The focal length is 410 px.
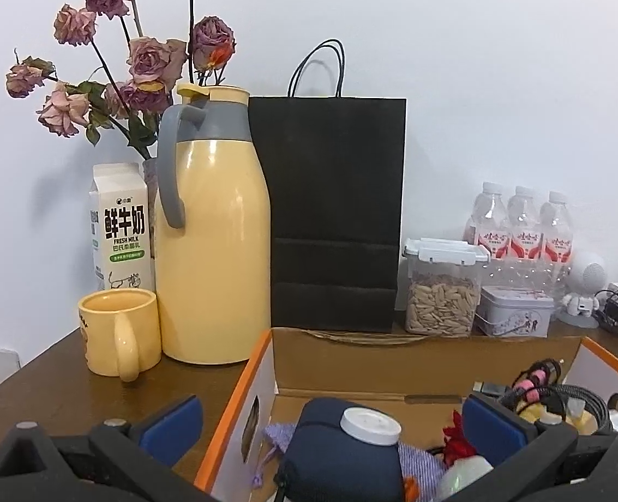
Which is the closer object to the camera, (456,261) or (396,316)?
(456,261)

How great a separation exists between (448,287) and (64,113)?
0.56 m

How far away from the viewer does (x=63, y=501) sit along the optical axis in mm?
51

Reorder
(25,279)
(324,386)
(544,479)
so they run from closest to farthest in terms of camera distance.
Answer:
(544,479)
(324,386)
(25,279)

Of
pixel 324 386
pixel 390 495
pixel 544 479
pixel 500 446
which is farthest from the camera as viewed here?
pixel 324 386

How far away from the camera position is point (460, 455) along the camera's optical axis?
0.22 meters

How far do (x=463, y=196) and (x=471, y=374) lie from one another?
0.37 m

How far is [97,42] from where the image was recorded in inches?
25.01

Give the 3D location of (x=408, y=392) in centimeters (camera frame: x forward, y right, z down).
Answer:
(37.2, 9.7, 13.7)

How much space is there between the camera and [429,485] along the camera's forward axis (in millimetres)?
214

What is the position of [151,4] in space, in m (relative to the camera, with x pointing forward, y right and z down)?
(0.619, -0.295, -0.466)

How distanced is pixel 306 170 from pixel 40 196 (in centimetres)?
56.0

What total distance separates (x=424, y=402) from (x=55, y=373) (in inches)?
16.13

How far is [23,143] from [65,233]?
22.8 cm

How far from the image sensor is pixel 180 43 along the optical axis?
45.4 cm

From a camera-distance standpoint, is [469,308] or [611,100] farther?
[611,100]

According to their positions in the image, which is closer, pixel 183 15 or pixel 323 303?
pixel 323 303

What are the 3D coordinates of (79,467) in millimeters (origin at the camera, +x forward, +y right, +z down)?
(78, -58, 51)

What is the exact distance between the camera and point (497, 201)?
2.033ft

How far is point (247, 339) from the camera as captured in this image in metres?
0.45

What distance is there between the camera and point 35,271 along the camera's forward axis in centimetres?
72.0

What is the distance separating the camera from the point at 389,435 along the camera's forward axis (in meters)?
0.23

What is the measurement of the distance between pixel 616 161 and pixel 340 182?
549mm
